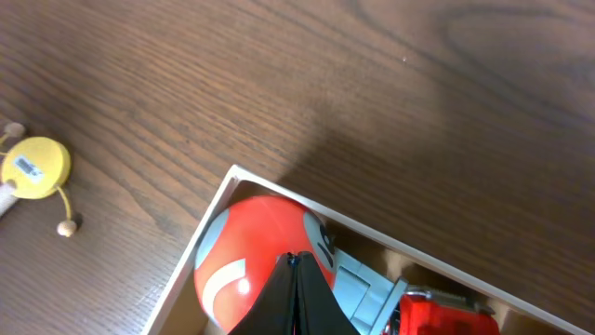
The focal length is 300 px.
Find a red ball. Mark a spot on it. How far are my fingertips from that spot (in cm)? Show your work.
Where the fingertips would meet: pixel (294, 277), depth ≈ 9.5 cm
Red ball: pixel (267, 227), depth ≈ 10.8 cm
Forward = object depth − fingertip depth = 10.8 − 9.5 = 1.3 cm
Right of the fingertips ≈ -1.0 cm
Down from the fingertips ≈ -1.3 cm
Straight-line distance = √(forward² + right² + down²) = √(1.3² + (-1.0)² + (-1.3)²) = 2.1 cm
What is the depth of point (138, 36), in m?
0.26
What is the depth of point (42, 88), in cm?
25.9
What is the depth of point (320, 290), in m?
0.07
